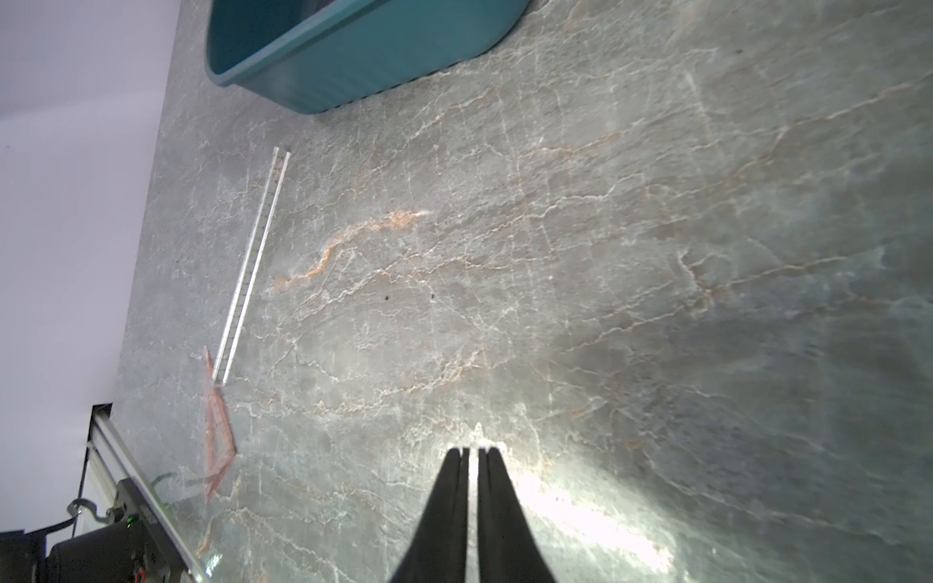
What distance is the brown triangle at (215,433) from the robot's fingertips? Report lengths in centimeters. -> 32
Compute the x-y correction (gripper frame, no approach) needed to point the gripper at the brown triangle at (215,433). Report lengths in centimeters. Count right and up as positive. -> -24, -16
